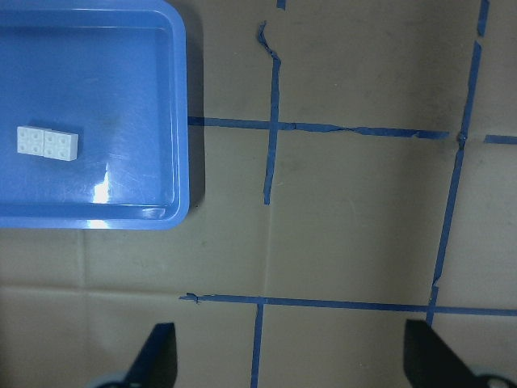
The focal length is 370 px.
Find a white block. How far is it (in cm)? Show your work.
Pixel: (31, 139)
Endpoints: (29, 154), (31, 126)
Apparent size = √((31 − 29)² + (154 − 126)²) = 28 px
Real size ≈ 3.4 cm
Depth = focal length × real size ÷ apparent size = 370 × 3.4 ÷ 28 = 44.9 cm
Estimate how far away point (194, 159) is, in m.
0.476
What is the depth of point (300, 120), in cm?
46.5
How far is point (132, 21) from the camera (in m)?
0.429
